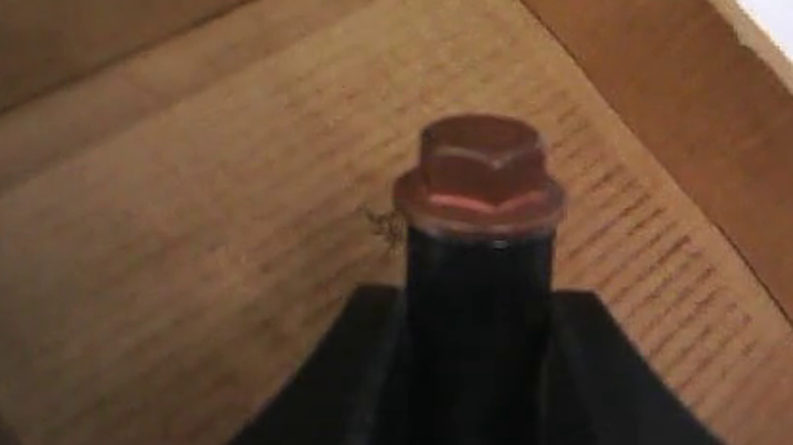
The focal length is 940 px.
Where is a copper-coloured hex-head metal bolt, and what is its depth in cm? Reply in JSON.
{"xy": [478, 184], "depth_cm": 10.4}
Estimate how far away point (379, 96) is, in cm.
19.4
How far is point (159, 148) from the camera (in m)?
0.174
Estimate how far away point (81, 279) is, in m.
0.159
